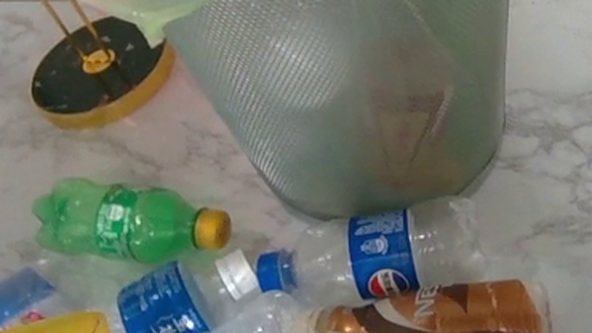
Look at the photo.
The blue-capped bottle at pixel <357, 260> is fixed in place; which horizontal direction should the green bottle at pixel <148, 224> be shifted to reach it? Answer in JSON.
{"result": "right"}

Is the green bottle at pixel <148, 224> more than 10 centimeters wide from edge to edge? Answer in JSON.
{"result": false}

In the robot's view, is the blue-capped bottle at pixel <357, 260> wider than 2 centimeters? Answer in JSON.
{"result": true}

